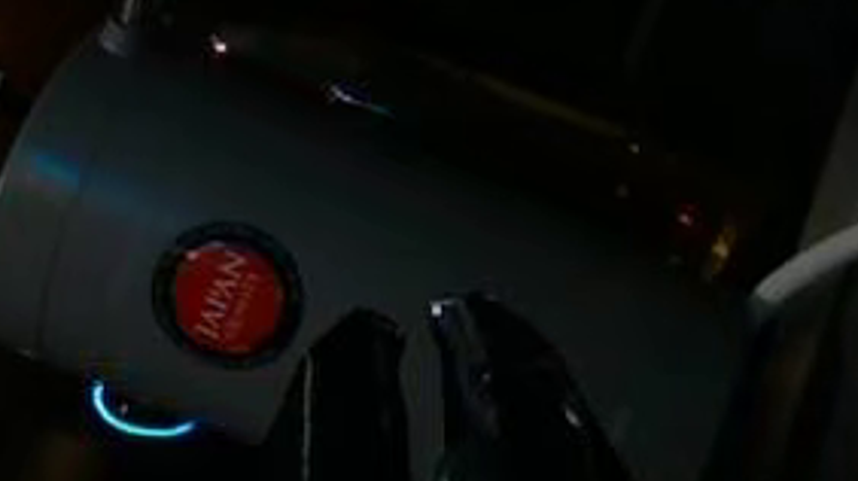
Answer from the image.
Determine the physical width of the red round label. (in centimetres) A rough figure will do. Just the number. 4
